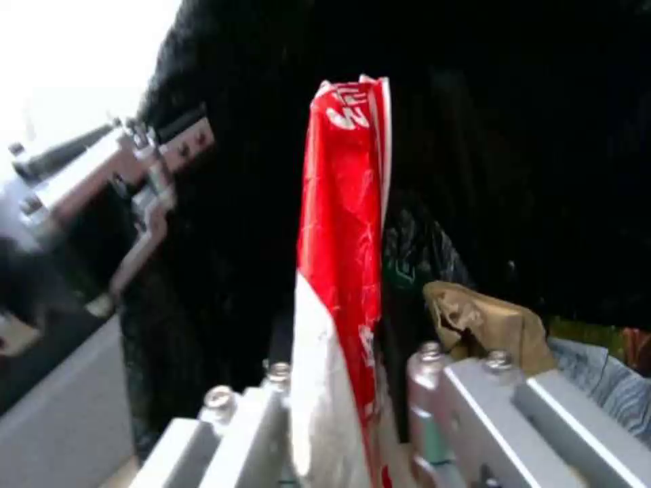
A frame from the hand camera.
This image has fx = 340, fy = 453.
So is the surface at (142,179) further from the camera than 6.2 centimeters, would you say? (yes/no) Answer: yes
